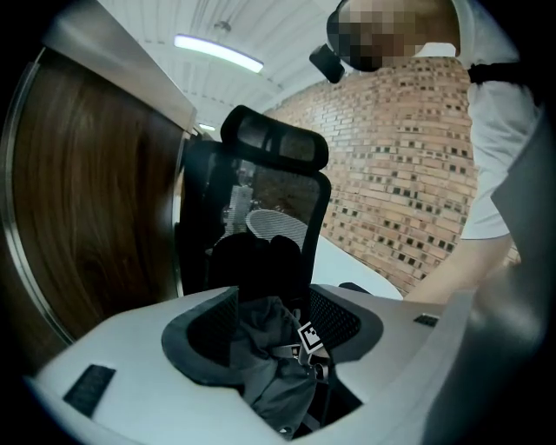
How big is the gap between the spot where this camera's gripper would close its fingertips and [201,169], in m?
0.365

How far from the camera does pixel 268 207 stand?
0.453 meters

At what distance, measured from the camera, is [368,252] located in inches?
33.53

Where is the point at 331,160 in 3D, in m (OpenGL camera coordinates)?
(0.545, 0.574, -1.129)

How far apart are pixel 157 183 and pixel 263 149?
0.316 metres

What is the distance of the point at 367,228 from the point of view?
87.1 centimetres

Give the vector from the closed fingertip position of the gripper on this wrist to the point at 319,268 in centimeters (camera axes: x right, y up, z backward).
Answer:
(33.0, -31.0, -81.5)

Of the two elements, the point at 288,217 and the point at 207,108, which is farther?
the point at 207,108

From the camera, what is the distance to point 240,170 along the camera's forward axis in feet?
1.268

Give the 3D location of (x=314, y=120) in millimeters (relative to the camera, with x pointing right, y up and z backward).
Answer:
(469, 1160, -1264)

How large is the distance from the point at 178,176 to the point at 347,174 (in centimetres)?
117.0

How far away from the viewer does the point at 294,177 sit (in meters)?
0.466

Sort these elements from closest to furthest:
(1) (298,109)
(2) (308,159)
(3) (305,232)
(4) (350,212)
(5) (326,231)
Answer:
1. (2) (308,159)
2. (3) (305,232)
3. (4) (350,212)
4. (5) (326,231)
5. (1) (298,109)

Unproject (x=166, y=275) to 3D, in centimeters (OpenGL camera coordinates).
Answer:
(-31.5, -16.3, -30.0)

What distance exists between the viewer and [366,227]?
2.888 ft

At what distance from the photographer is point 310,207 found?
1.638ft

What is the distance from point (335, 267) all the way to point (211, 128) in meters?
4.852

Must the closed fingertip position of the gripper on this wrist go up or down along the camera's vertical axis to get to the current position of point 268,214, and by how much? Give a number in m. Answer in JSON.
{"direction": "up", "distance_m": 0.074}

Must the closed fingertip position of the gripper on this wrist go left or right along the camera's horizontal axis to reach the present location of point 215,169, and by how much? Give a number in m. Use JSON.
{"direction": "left", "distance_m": 0.181}

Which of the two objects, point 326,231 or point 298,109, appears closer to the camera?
point 326,231

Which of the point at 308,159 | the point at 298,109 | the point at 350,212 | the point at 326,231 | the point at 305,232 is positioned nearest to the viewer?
the point at 308,159

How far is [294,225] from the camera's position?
487mm

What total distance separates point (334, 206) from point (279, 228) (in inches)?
33.10

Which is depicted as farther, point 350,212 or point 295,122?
point 295,122

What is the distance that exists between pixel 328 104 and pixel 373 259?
1603mm

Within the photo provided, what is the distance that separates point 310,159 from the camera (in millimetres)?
423

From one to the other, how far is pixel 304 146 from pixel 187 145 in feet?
1.223
